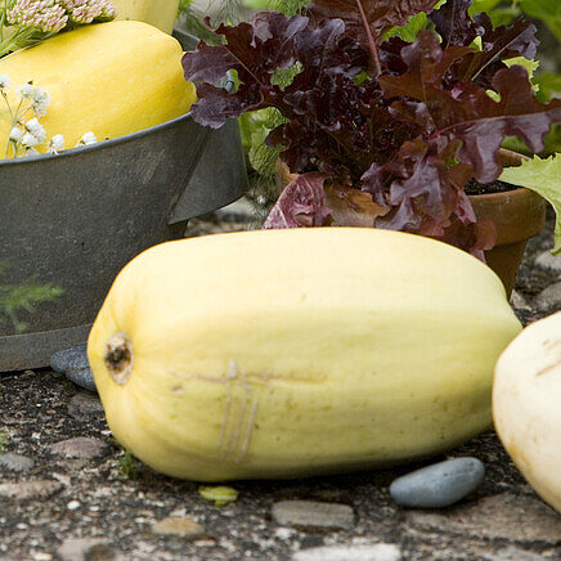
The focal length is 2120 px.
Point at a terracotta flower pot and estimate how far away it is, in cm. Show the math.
Pixel: (505, 219)
Edges: (281, 162), (535, 233)
Span in the image = √((535 - 281)² + (233 - 162)²) = 264 px
True span ≈ 16.7 cm
Distance from the camera = focal length · true span / span in the image = 2120 · 16.7 / 264 = 134.1 cm
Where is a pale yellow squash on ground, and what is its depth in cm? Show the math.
Pixel: (300, 350)
Edges: (91, 367), (516, 333)
Span in the image = √((516 - 91)² + (367 - 333)²) = 426 px
True span ≈ 23.6 cm
Distance from the camera = focal length · true span / span in the image = 2120 · 23.6 / 426 = 117.4 cm
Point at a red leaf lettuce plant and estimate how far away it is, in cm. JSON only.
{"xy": [377, 86], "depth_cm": 133.3}
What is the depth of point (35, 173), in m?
1.284
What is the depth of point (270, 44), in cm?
134.6
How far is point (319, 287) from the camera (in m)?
1.173
